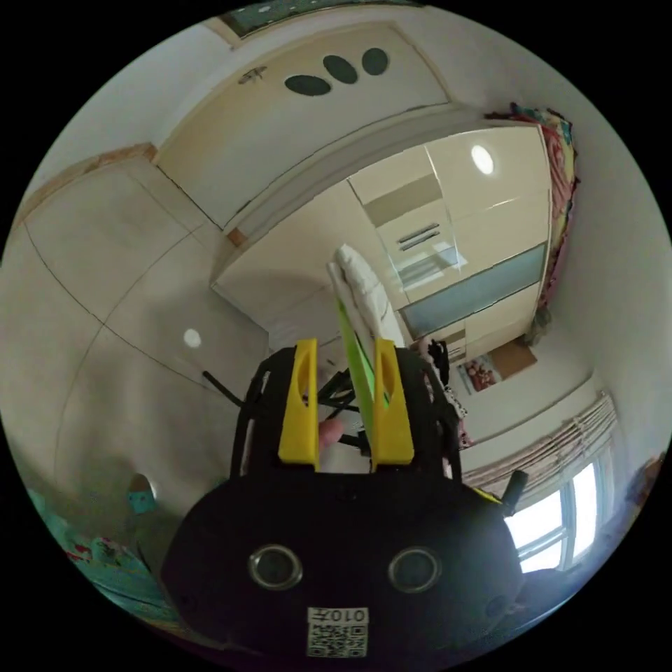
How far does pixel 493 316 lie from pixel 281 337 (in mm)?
2050

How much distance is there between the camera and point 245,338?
4.049 ft

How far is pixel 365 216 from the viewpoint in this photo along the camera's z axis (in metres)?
0.872

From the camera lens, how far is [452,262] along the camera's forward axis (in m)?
1.133

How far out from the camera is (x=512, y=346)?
2.149 m

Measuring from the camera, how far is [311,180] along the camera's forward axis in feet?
3.645

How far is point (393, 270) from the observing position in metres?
1.157

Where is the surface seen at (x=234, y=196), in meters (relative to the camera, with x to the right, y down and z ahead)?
(-0.780, -1.101, 1.111)

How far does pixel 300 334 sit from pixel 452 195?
4.485ft

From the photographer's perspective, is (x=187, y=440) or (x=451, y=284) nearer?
(x=187, y=440)

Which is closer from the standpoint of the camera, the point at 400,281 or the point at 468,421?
the point at 400,281

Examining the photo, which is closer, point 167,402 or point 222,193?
point 167,402

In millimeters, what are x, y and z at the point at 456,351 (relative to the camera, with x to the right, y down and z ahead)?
(1375, 106, 2057)

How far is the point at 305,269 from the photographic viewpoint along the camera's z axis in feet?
3.515

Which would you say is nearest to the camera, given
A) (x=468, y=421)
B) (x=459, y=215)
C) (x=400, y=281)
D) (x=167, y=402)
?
(x=167, y=402)

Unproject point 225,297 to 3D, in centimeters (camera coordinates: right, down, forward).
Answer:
(-73.3, -29.1, 113.8)

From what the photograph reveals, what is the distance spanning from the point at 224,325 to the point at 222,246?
69.4 centimetres

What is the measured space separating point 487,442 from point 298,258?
274.5 centimetres

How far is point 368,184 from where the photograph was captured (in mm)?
740

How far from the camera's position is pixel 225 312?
1144 millimetres

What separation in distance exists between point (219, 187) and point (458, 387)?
11.127 feet

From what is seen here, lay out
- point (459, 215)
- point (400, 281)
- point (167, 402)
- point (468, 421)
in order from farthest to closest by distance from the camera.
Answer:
point (468, 421) > point (400, 281) > point (459, 215) > point (167, 402)

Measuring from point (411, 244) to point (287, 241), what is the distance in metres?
0.705
